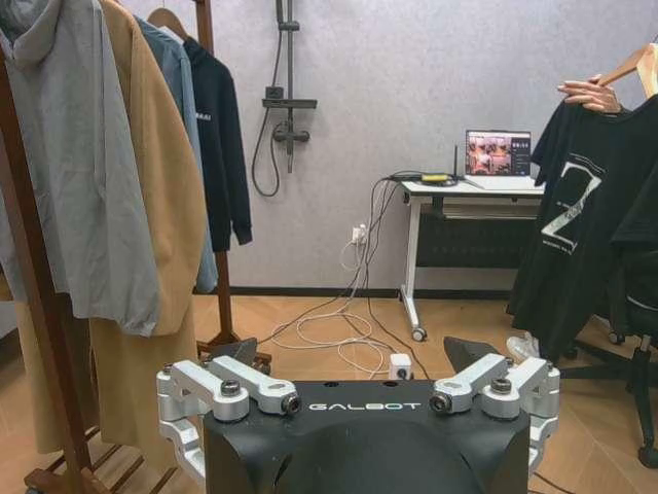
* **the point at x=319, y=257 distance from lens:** 238 centimeters
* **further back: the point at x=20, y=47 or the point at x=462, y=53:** the point at x=462, y=53
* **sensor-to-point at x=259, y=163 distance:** 221 centimeters
